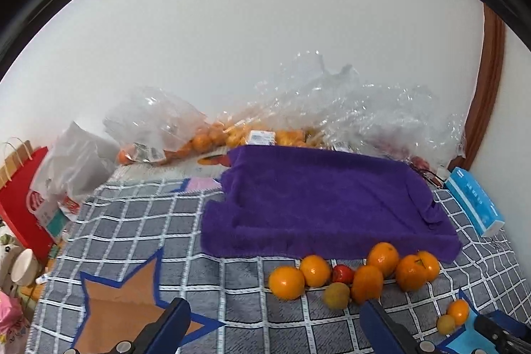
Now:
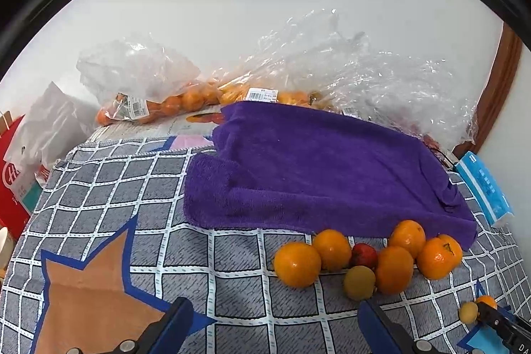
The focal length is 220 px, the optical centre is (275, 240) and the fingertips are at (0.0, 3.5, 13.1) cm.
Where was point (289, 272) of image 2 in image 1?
[280, 288]
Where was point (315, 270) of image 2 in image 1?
[300, 287]
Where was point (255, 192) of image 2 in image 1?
[254, 229]
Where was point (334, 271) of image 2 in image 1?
[317, 288]
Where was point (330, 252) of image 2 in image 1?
[311, 273]
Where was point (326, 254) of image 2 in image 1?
[309, 275]
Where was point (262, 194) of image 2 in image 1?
[260, 230]
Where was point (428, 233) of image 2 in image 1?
[405, 251]
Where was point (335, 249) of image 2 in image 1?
[316, 271]
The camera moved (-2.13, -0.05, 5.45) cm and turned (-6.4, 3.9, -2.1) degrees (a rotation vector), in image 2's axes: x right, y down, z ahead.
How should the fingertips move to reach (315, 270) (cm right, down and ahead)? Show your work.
Same point in image 1: (300, 287)
Lens distortion: small
Corrected for the turn = (300, 287) rotated by (6.4, -3.9, 2.1) degrees = (283, 262)
Parallax in x = 283 - 315 = -32 px
Pixels from centre = 283 - 275 = 8 px
Depth = (focal length * move right - pixels from centre * move ahead) / parallax = (220 * (-2.13) - 8 * 5.45) / (-32) = (-468.6 - 43.6) / (-32) = -512.2 / (-32) = 16.0 cm
Right of the camera = (x - centre x) * depth / focal length = (315 - 275) * 16.0 / 220 = 2.9 cm
Down from the camera = (y - centre y) * depth / focal length = (270 - 240) * 16.0 / 220 = 2.2 cm
From the fingertips = (right, down, depth) - fingertips = (2.9, 2.2, 16.0) - (0.0, 3.5, 13.1) = (2.9, -1.3, 2.9) cm
If I closed now, would that point be between the fingertips? no
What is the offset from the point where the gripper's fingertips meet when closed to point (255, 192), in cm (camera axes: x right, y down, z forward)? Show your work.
Same point in image 1: (254, 229)
Lens distortion: small
Corrected for the turn = (254, 229) rotated by (6.4, -3.9, 2.1) degrees = (239, 203)
Parallax in x = 239 - 255 = -16 px
Pixels from centre = 239 - 275 = -36 px
Depth = (focal length * move right - pixels from centre * move ahead) / parallax = (220 * (-2.13) - (-36) * 5.45) / (-16) = (-468.6 - (-196.2)) / (-16) = -272.4 / (-16) = 17.0 cm
Right of the camera = (x - centre x) * depth / focal length = (255 - 275) * 17.0 / 220 = -1.5 cm
Down from the camera = (y - centre y) * depth / focal length = (192 - 240) * 17.0 / 220 = -3.7 cm
From the fingertips = (right, down, depth) - fingertips = (-1.5, -3.7, 17.0) - (0.0, 3.5, 13.1) = (-1.5, -7.2, 3.9) cm
If I closed now, would that point be between the fingertips? no
